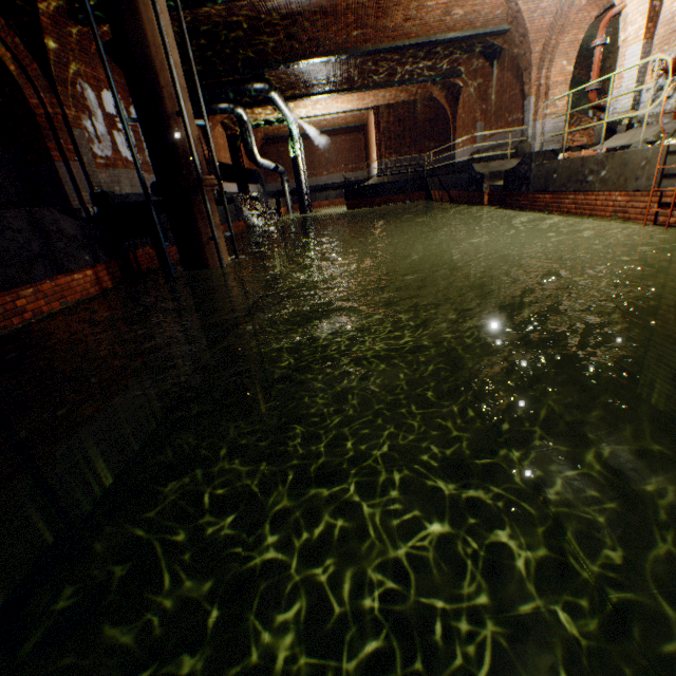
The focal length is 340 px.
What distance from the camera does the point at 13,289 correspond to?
462 cm

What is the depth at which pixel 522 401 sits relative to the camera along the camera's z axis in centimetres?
781

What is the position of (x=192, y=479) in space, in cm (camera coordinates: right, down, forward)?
(-283, 275, 659)

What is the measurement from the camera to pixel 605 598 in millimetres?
4312

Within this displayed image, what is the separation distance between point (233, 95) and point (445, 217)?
36.7 ft

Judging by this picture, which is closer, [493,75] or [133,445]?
[133,445]

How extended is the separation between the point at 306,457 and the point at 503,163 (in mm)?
12863

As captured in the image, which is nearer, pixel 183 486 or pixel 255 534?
pixel 255 534

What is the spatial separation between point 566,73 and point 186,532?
1702 centimetres

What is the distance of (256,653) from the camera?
4.27 m

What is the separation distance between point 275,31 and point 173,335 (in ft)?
32.5

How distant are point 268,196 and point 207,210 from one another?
78.7ft

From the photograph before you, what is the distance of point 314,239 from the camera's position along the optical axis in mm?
23797

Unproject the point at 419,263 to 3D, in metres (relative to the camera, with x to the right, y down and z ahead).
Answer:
(5.09, -4.63, 21.03)

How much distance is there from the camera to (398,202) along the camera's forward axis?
2088cm

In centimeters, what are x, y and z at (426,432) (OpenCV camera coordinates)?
(203, 218, 779)

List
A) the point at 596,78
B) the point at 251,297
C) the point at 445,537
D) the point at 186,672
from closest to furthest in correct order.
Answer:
the point at 186,672, the point at 445,537, the point at 596,78, the point at 251,297

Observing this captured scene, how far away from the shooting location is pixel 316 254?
2420cm

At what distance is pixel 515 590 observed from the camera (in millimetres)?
4645

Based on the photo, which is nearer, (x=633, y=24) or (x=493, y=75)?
(x=633, y=24)

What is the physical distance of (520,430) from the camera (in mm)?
7078

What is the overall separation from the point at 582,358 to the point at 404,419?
4.34m

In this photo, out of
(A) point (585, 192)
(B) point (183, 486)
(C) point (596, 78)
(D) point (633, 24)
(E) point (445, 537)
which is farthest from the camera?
(C) point (596, 78)
